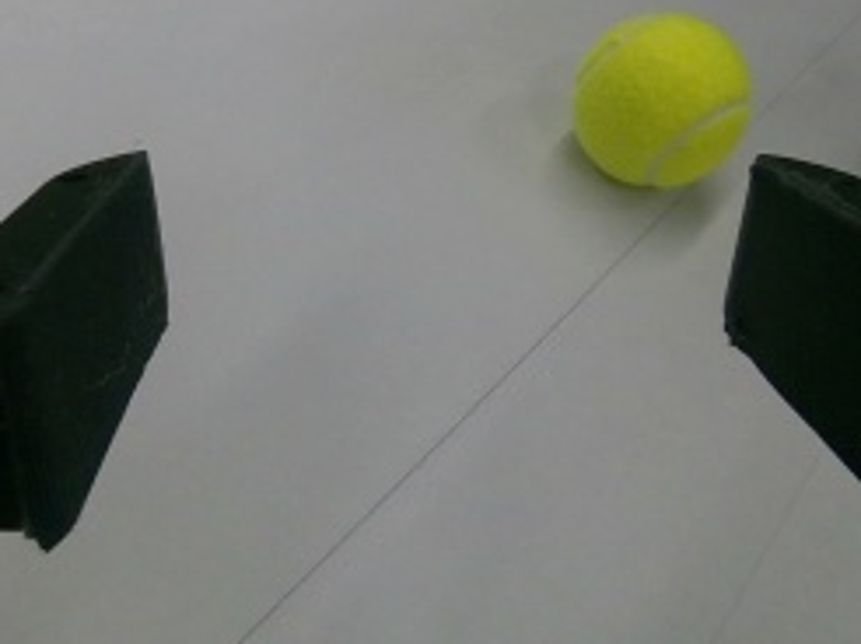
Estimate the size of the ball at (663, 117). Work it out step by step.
Physical size ≈ 6.4 cm
Opposite edges: (663, 12), (663, 187)
Apparent size = 187 - 12 = 175 px
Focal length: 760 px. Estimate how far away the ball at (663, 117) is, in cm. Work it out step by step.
Depth = focal length · physical size / apparent size = 760 · 6.4 / 175 = 27.8 cm
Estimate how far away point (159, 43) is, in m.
0.325
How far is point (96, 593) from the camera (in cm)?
19.2
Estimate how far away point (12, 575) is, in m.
0.191
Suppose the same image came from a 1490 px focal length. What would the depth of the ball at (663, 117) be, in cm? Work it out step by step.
Depth = focal length · physical size / apparent size = 1490 · 6.4 / 175 = 54.5 cm
